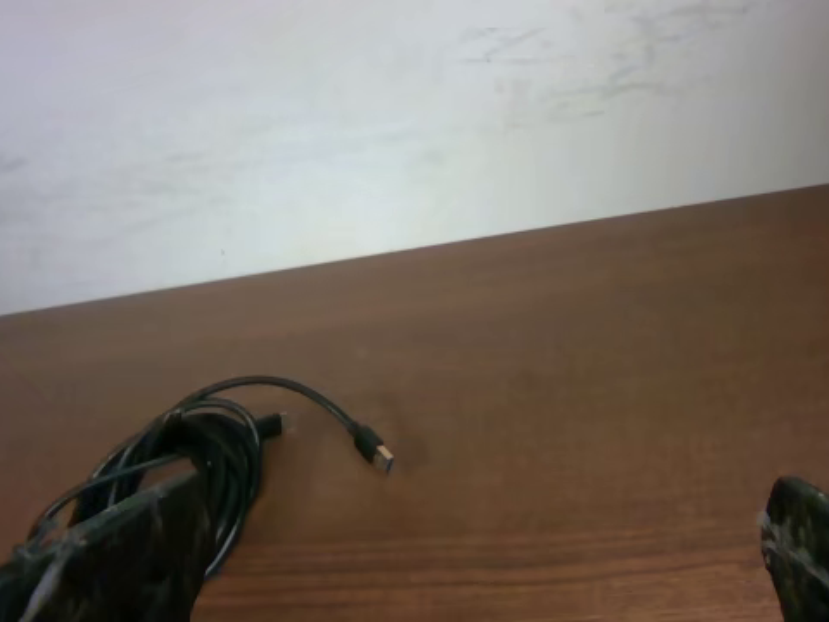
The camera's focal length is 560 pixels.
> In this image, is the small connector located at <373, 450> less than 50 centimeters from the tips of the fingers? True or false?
true
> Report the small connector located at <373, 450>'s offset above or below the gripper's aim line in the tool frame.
down: 15.5 centimeters
